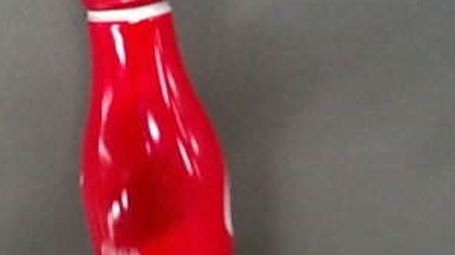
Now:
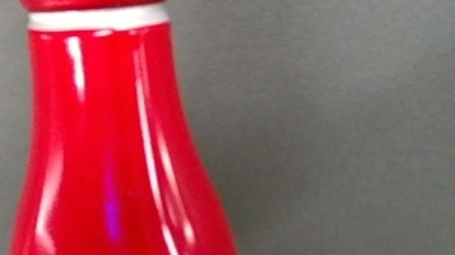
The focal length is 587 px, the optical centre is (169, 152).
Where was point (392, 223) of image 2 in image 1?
[317, 164]
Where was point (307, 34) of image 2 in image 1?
[244, 26]
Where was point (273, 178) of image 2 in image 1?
[225, 135]
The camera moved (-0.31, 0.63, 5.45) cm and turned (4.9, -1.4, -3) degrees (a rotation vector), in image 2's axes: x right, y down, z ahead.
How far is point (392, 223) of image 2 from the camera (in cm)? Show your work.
Same point in image 1: (317, 164)
Lens distortion: small
Corrected for the turn = (317, 164) rotated by (-4.9, 1.4, 3) degrees = (331, 223)
Shift in x = 331 − 392 = -61 px
Pixels from centre = 331 − 169 = 162 px
Depth = (focal length × move right − pixels from centre × move ahead) / shift = (587 × (-0.31) − 162 × 5.45) / (-61) = (-181.97 − 882.9) / (-61) = -1064.87 / (-61) = 17.5 cm
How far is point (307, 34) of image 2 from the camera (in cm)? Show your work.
Same point in image 1: (244, 26)
Lens distortion: small
Corrected for the turn = (244, 26) rotated by (-4.9, 1.4, 3) degrees = (263, 82)
Shift in y = 82 − 34 = 48 px
Pixels from centre = 82 − 152 = -70 px
Depth = (focal length × move down − pixels from centre × move ahead) / shift = (587 × 0.63 − (-70) × 5.45) / 48 = (369.81 − (-381.5)) / 48 = 751.31 / 48 = 15.7 cm
